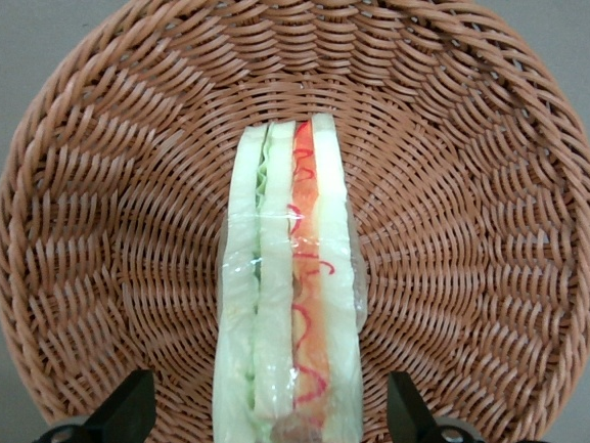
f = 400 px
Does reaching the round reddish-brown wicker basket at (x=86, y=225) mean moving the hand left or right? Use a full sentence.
Measured against the claw, the round reddish-brown wicker basket at (x=86, y=225) lies left.
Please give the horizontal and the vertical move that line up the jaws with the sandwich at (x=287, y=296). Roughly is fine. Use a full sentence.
To aim the arm at the sandwich at (x=287, y=296), jog it 0.01 m to the right and 0.04 m up.
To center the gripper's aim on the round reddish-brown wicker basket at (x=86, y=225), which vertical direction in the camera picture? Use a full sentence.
Per the wrist feed, pointing the jaws at the round reddish-brown wicker basket at (x=86, y=225) needs a move up.
